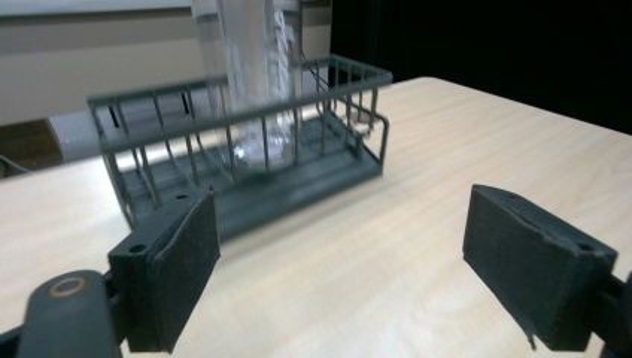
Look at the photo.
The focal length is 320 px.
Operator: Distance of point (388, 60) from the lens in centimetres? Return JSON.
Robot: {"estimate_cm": 147.6}
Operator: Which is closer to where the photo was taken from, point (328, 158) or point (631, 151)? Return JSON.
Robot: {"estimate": "point (328, 158)"}
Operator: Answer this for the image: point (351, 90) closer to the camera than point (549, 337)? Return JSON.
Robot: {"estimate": false}
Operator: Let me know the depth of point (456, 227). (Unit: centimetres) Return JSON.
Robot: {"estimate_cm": 27.3}
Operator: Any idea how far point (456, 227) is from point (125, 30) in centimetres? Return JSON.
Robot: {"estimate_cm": 154.5}
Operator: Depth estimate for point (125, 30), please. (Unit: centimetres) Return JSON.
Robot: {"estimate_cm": 133.4}
